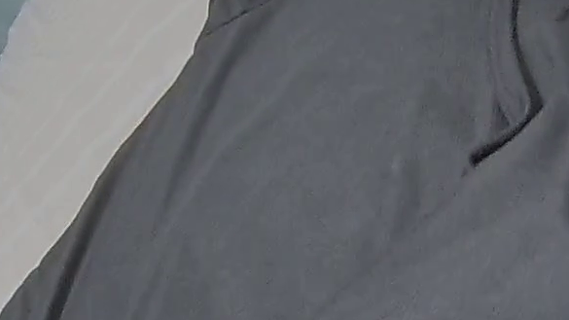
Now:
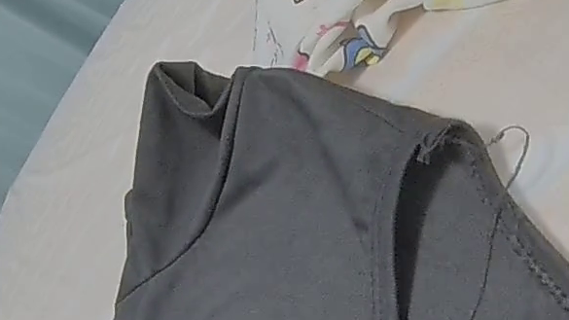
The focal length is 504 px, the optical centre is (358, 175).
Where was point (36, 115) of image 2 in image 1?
out of view
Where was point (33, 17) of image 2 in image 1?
out of view
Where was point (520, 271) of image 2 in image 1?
out of view
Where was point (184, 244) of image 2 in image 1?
out of view
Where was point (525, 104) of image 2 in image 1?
out of view
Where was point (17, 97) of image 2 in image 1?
out of view
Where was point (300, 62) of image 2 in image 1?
out of view
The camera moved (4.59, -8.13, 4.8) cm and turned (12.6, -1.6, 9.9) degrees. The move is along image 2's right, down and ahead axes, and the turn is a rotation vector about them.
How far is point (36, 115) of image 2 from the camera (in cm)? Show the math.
Match in image 1: out of view, so can't triangulate
Depth by eye ≈ 156.3 cm
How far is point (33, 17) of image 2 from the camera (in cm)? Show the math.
Match in image 1: out of view, so can't triangulate
Depth by eye ≈ 136.2 cm
